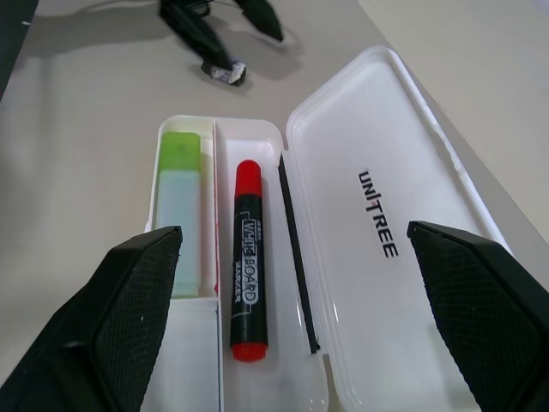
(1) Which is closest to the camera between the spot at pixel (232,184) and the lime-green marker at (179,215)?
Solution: The lime-green marker at (179,215).
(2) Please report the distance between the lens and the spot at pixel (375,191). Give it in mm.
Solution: About 183 millimeters.
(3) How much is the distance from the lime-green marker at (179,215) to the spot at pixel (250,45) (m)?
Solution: About 0.239 meters.
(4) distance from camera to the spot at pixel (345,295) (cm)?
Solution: About 17.5 centimeters.
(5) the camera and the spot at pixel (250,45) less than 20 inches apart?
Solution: Yes.
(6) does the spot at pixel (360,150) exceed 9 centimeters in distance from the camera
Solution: Yes.
